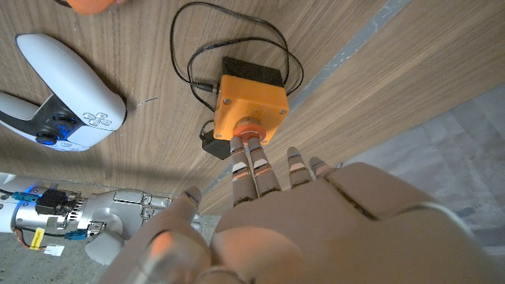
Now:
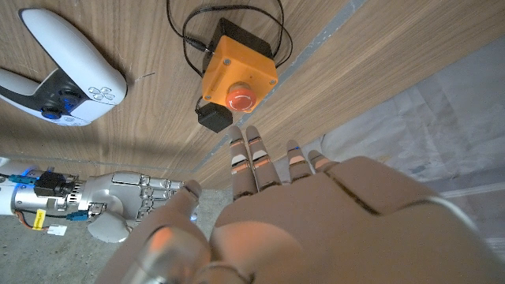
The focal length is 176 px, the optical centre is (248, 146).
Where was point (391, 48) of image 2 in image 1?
[421, 70]
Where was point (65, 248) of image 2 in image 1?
[61, 276]
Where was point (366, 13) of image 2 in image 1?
[391, 32]
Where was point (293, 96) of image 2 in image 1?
[307, 122]
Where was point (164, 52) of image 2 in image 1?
[166, 76]
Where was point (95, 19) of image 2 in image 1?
[95, 44]
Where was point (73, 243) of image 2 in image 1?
[70, 270]
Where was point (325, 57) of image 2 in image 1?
[343, 81]
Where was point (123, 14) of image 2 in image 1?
[123, 38]
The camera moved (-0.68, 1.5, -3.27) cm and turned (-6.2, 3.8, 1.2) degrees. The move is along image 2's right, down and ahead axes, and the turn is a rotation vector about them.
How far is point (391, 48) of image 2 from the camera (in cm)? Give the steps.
Match in image 1: (421, 70)
Lens distortion: small, but non-square pixels can throw off triangulation
Estimated depth: about 28.3 cm
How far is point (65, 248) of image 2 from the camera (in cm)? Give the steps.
Match in image 1: (61, 276)
Lens distortion: small, but non-square pixels can throw off triangulation
Estimated depth: about 56.0 cm
